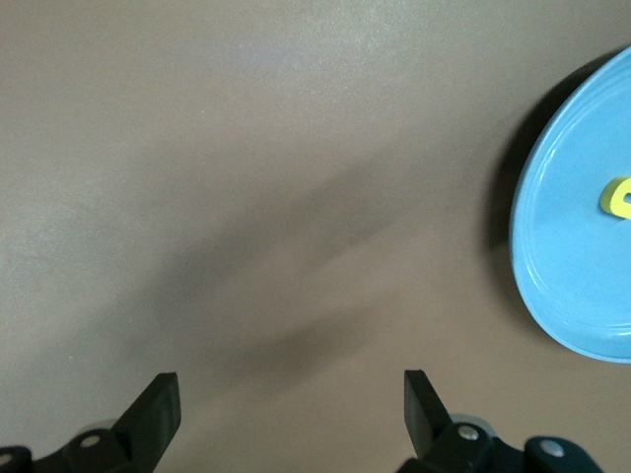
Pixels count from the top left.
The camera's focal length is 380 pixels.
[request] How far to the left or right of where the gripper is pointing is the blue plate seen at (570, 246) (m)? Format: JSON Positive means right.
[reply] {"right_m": 0.168}
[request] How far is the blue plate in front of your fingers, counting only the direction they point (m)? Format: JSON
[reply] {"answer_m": 0.075}
